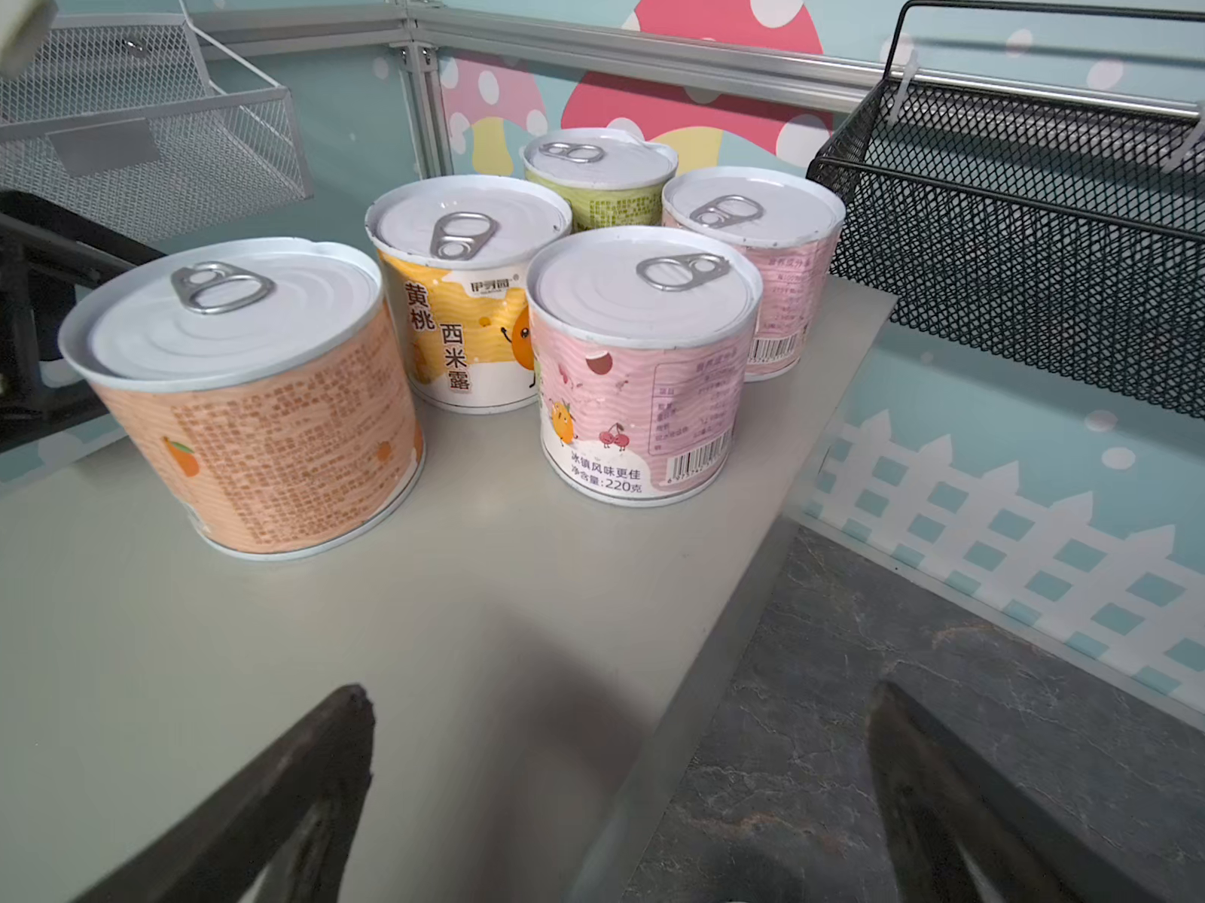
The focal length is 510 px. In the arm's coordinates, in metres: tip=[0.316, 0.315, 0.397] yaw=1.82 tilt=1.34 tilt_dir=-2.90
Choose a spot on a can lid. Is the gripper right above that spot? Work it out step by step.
Can lid: at (221, 314)
Going straight down, the gripper lands at: (606, 787)
Offset right in the image ≈ -0.106 m
Offset up in the image ≈ 0.084 m
Image right, in the arm's axes = (cos(yaw), sin(yaw)) = (cos(1.82), sin(1.82)) = (-0.247, 0.969)
Image up, in the arm's axes = (-sin(yaw), cos(yaw)) = (-0.969, -0.247)
Move = offset right · image right + offset up · image up = -0.106 · (-0.247, 0.969) + 0.084 · (-0.969, -0.247) = (-0.055, -0.123) m
Target = tip + move = (0.316, 0.315) + (-0.055, -0.123) = (0.261, 0.192) m
Length of the move = √((-0.055)² + (-0.123)²) = 0.135 m
Lined up (within 0.02 m)? 0.135 ≥ 0.02, so no
